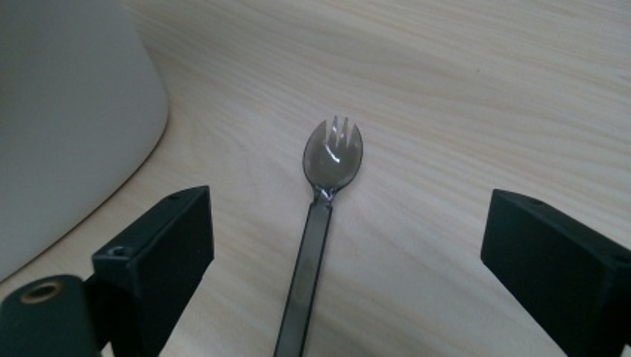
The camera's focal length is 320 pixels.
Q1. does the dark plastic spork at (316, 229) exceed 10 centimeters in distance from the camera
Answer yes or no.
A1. yes

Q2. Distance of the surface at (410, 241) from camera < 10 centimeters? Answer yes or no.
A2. no

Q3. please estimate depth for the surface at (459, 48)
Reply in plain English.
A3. It's roughly 22.3 centimeters from the lens.

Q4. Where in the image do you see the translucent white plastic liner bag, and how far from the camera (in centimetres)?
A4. I can't spot any translucent white plastic liner bag.

